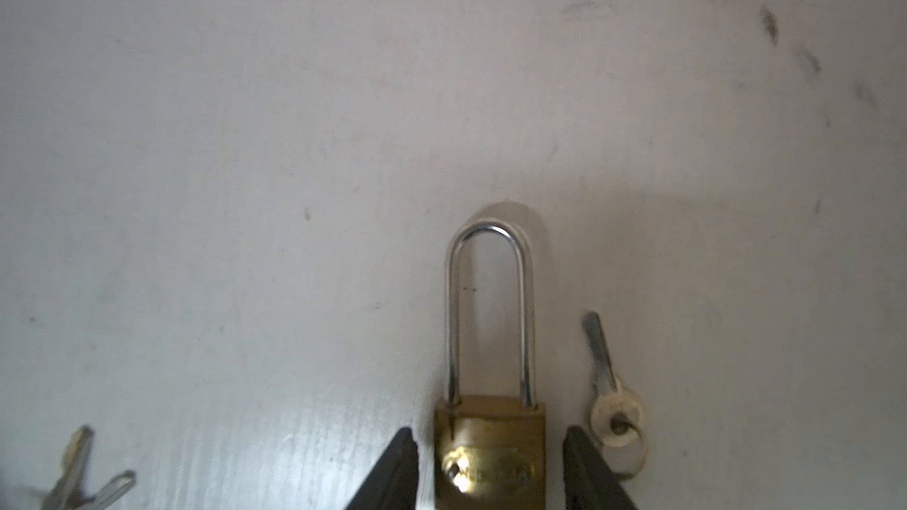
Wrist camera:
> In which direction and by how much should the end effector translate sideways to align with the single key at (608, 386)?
Approximately 3.4 cm right.
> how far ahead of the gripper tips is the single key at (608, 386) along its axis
1.1 cm forward.
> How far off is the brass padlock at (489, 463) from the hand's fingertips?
Looks like 0.4 cm.
